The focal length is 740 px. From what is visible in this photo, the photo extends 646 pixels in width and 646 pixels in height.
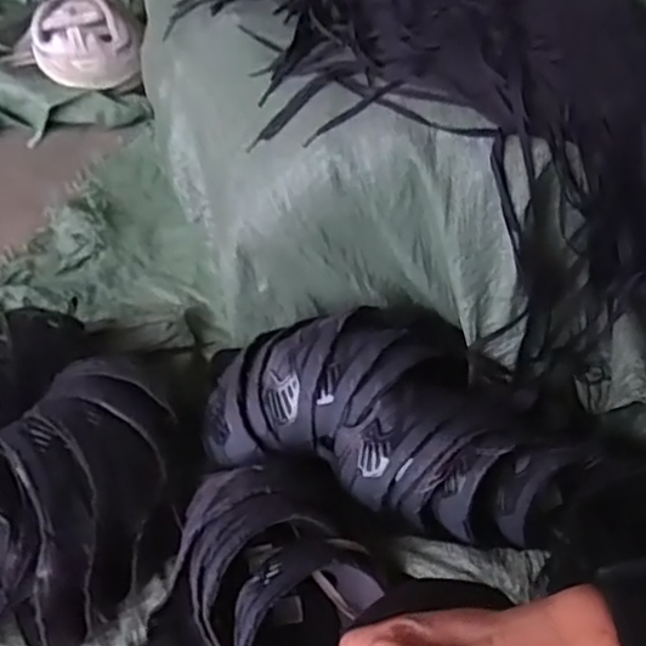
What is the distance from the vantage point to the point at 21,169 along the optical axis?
1.245 meters

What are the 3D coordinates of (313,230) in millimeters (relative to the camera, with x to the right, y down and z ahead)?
(-1, -99, 866)

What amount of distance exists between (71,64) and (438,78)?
2.114ft

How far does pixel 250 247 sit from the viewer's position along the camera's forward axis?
34.85 inches

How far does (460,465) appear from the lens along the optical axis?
2.438 ft

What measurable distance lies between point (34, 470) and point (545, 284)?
1.855 ft

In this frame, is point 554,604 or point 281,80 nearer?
point 554,604

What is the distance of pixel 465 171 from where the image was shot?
78.6 centimetres

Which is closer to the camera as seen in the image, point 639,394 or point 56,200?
point 639,394

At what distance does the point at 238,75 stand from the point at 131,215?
1.120 feet

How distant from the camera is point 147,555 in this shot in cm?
79.8

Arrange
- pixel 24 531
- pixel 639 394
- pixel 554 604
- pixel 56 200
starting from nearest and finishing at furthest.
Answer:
pixel 554 604 → pixel 24 531 → pixel 639 394 → pixel 56 200

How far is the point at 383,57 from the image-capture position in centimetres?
82.6

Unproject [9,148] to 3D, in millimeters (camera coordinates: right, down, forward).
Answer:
(-439, -245, 1287)

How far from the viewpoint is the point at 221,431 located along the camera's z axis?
829 millimetres

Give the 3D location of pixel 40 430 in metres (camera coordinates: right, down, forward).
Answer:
(-0.255, 0.108, 0.772)

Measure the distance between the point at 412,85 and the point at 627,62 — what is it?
22.8 cm

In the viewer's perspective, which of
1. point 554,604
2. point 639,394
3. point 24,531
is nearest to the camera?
point 554,604

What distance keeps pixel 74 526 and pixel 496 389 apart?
47.0 cm

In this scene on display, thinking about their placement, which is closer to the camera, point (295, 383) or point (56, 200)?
point (295, 383)

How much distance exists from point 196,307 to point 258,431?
0.306 m

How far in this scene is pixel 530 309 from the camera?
0.848 m

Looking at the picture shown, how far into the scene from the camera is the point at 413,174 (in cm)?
79.8
